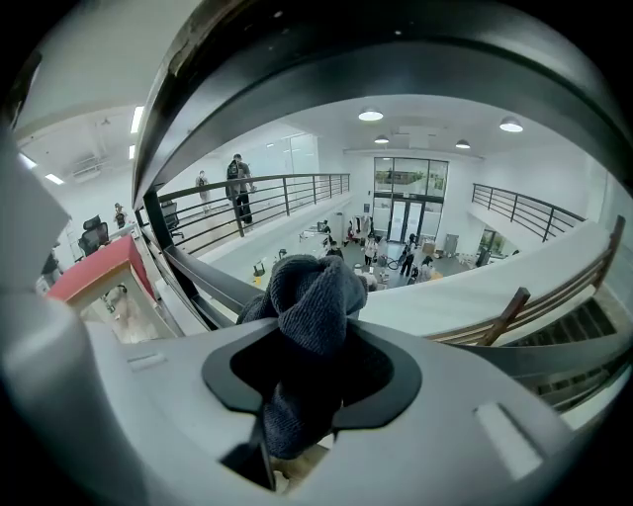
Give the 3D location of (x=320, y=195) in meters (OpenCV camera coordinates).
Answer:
(0.184, -1.659, 4.555)

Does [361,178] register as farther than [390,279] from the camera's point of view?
Yes

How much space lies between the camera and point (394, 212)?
6.538 meters

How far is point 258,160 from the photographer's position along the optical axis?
488.8cm

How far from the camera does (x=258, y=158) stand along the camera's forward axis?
191.43 inches

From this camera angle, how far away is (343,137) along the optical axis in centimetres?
495.5

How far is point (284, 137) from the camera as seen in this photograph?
417.6 cm

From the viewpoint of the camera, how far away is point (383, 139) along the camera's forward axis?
13.413 feet

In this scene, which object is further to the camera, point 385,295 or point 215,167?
point 215,167

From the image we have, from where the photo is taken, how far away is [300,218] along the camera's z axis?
10.211 ft

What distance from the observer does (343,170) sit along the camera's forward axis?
6.109m

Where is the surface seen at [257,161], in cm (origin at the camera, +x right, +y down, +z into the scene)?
(-214.5, -322.0, 492.4)

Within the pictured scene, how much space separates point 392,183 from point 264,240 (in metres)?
6.334

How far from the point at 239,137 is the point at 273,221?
480.8cm

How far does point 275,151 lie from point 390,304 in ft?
17.759

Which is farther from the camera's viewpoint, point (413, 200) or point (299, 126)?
point (413, 200)

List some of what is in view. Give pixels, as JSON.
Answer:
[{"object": "rail", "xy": [325, 70]}, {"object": "dark grey knit cloth", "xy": [309, 306]}]

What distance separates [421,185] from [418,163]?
96.5 cm
